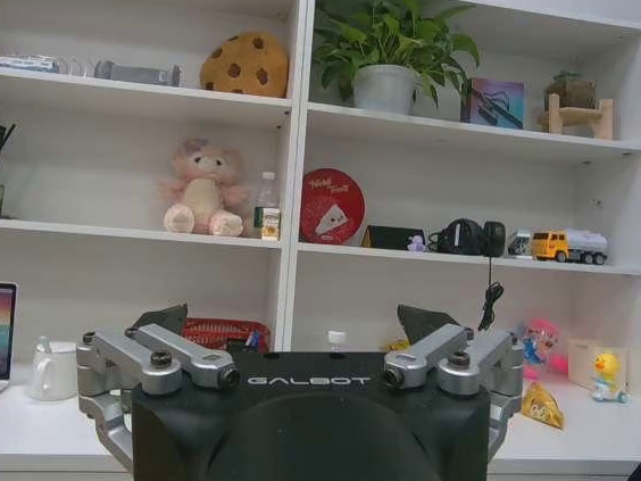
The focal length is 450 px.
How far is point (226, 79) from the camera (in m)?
1.200
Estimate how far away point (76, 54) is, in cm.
125.5
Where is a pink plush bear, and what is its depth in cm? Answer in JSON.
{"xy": [207, 171], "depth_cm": 117.8}
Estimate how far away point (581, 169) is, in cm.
143.3
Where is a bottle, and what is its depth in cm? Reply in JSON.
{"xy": [268, 207], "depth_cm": 115.3}
